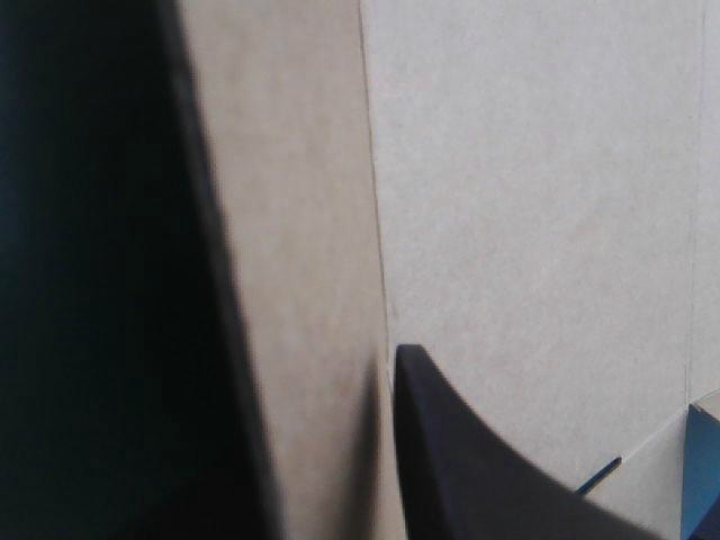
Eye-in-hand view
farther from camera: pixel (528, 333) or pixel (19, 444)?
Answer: Pixel (528, 333)
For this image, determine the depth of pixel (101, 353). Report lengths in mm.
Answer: 105 millimeters
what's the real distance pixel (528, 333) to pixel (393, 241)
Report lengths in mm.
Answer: 73 millimeters
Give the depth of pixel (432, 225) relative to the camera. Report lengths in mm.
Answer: 167 millimeters
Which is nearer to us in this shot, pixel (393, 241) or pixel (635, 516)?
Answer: Pixel (393, 241)
